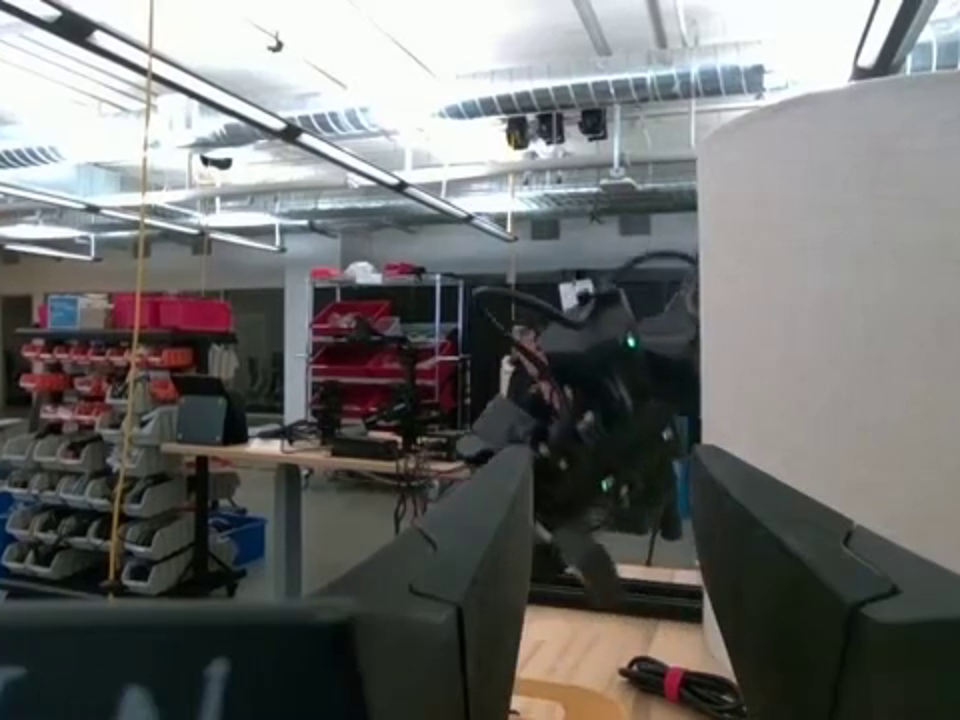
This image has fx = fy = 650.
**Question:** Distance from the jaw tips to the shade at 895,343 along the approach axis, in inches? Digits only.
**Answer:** 5.4

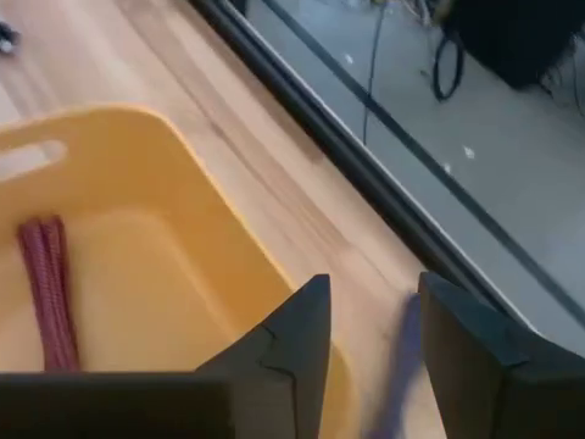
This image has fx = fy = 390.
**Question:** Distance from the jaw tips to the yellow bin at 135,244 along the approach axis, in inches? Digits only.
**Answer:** 5.1

